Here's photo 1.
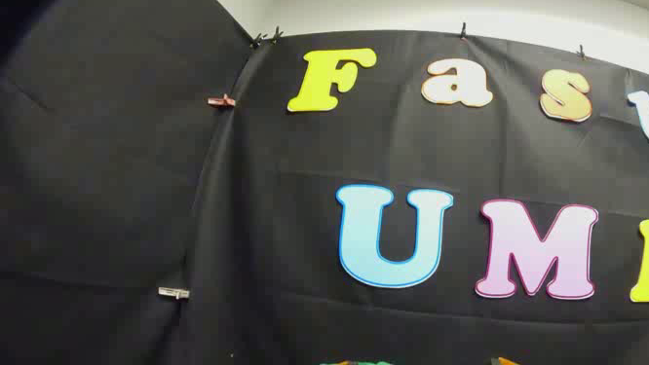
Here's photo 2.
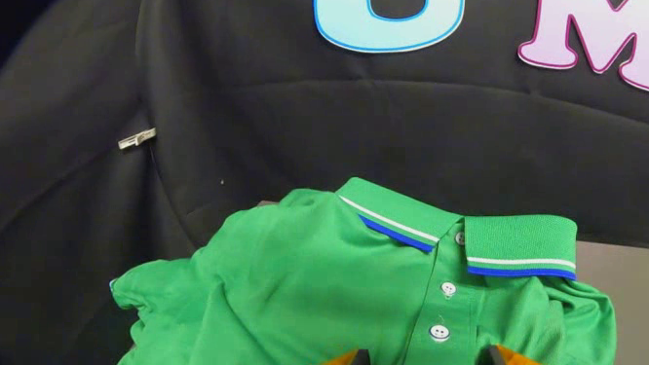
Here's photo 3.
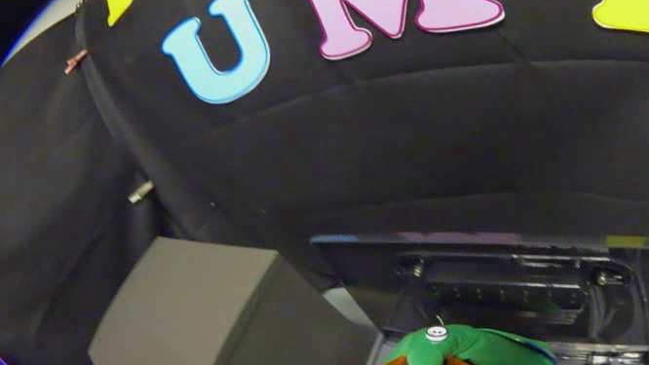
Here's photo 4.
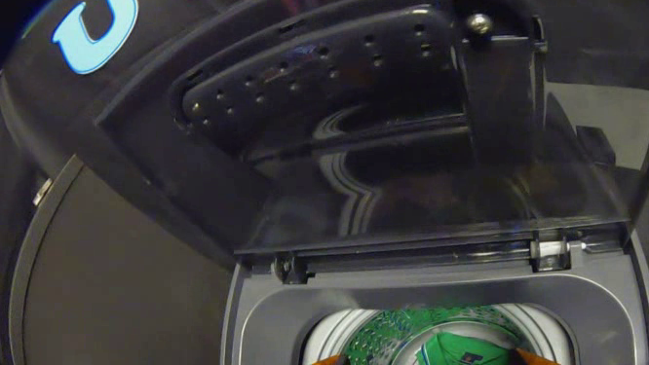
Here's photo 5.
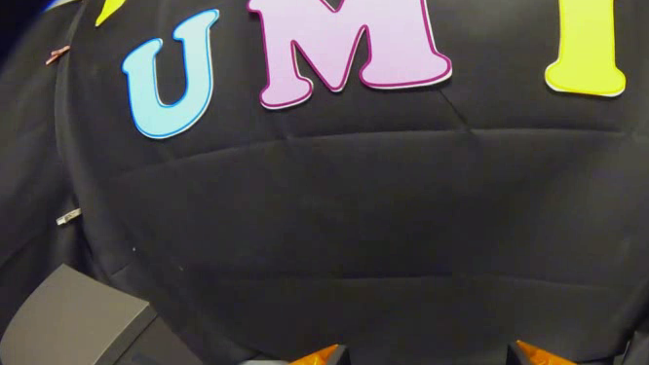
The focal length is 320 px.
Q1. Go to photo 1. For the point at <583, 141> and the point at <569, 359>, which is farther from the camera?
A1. the point at <583, 141>

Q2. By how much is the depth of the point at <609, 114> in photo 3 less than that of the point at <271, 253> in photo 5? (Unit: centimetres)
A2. 34.1 cm

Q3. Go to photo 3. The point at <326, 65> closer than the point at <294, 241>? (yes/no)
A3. yes

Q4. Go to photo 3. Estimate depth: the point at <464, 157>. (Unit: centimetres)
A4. 66.9 cm

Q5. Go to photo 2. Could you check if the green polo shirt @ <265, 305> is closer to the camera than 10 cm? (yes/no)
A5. no

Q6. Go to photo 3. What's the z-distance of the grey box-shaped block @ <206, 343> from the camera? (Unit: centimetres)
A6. 27.5 cm

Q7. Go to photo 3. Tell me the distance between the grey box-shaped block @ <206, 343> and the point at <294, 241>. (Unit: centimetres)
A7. 92.0 cm

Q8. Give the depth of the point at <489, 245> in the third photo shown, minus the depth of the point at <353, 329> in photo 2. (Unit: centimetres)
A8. 5.2 cm

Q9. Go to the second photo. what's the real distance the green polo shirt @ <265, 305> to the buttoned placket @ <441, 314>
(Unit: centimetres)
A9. 9.9 cm

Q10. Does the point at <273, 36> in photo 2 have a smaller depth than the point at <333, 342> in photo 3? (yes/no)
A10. no

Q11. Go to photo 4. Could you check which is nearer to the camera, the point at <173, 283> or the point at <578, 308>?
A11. the point at <578, 308>

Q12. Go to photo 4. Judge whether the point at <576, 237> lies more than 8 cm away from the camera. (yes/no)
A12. yes

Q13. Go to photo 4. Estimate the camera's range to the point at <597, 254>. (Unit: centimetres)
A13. 18.2 cm

